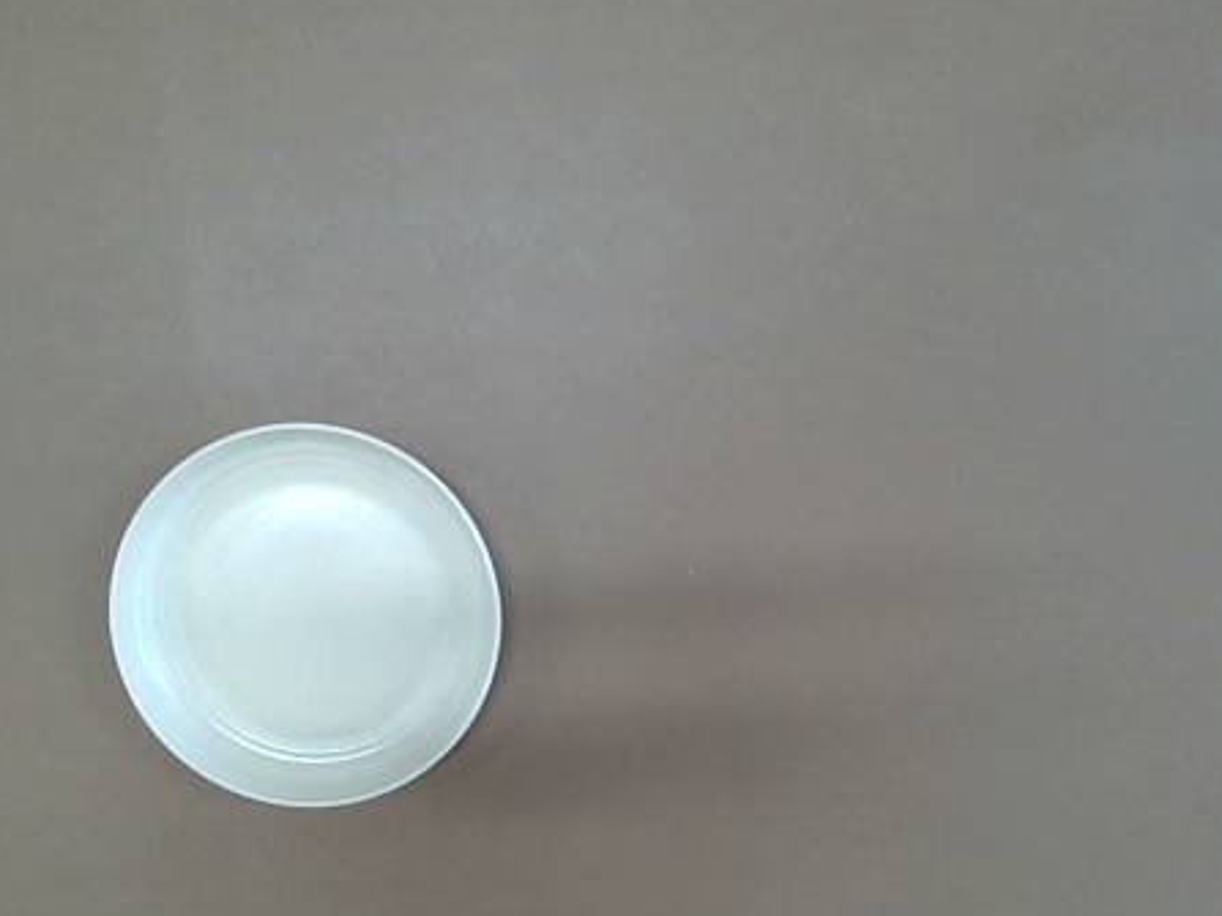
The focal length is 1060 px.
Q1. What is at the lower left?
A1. A round, whitish plate

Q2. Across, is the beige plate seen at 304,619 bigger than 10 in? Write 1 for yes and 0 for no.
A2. 0

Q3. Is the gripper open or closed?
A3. The gripper isn't visible in this picture, so I can't tell.

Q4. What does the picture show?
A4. A round, whitish plate sits on a plain grayish-brown surface, seen from above.

